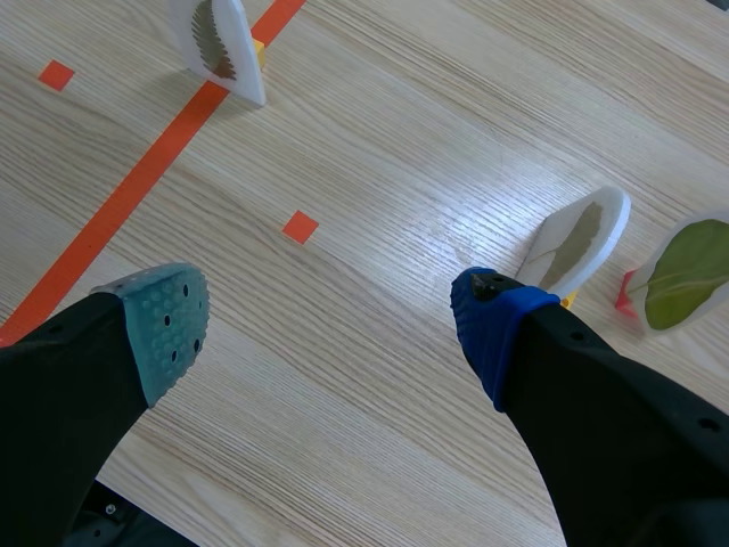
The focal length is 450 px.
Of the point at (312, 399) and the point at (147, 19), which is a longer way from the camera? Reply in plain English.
The point at (147, 19), by depth.
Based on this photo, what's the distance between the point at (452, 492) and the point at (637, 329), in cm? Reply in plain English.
roughly 18.9 centimeters
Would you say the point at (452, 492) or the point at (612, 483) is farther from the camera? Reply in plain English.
My answer is the point at (452, 492).
